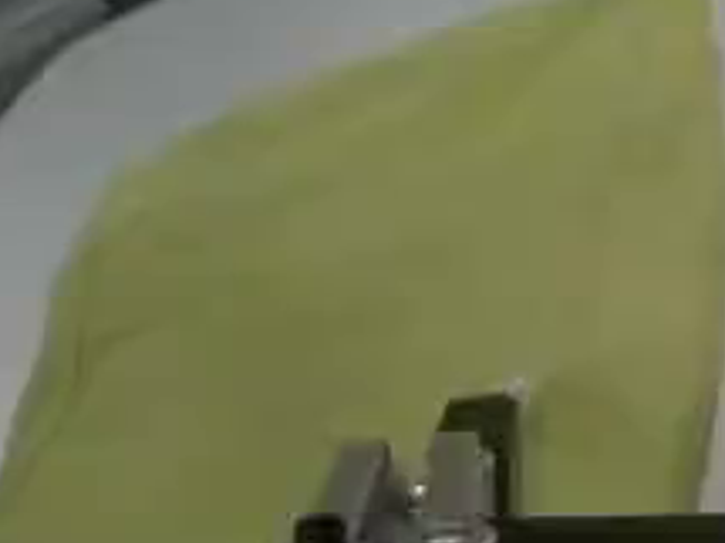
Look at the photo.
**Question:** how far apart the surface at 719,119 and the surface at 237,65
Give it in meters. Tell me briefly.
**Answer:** The real-world distance between the surface at 719,119 and the surface at 237,65 is approximately 0.354 meters.

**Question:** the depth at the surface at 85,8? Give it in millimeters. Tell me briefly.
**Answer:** In camera coordinates, the surface at 85,8 has a depth of 1355 millimeters.

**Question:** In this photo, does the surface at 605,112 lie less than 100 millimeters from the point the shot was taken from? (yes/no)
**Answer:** No.

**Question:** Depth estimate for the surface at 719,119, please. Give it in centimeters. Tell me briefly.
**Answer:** The range from the camera to the surface at 719,119 is 28.7 centimeters.

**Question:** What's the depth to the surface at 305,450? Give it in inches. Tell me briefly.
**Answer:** The camera is separated from the surface at 305,450 by 12.1 inches.

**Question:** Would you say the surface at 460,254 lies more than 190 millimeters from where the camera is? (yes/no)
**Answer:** Yes.

